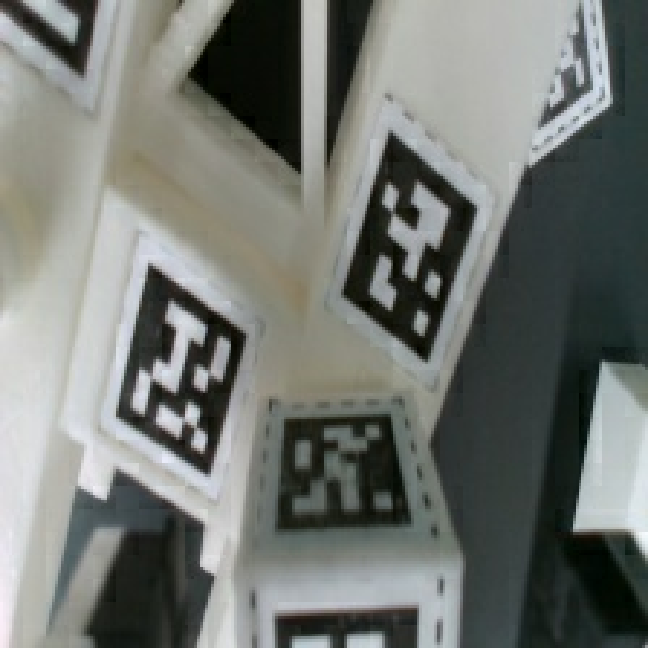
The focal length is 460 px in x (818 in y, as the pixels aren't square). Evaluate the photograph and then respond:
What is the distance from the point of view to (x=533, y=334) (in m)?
0.20

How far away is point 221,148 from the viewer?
0.09 metres

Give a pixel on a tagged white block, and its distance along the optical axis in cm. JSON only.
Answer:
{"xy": [348, 478], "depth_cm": 6.9}

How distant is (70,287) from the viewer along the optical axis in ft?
0.27

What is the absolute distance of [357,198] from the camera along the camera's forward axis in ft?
0.27

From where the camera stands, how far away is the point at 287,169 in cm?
10.0

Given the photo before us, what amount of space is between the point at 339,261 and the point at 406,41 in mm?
24

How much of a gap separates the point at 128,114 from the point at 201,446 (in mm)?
37

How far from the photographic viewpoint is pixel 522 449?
213 millimetres

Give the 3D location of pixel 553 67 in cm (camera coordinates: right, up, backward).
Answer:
(4.0, 2.5, -8.0)

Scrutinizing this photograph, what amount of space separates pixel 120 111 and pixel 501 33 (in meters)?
0.07

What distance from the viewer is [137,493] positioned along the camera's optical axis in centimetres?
20.2

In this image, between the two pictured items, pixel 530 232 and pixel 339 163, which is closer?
pixel 339 163

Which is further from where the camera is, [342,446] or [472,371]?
[472,371]

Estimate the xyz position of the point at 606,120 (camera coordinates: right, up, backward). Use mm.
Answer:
(113, 46, -187)

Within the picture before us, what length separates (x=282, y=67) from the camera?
175 mm

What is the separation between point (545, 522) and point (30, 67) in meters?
0.23
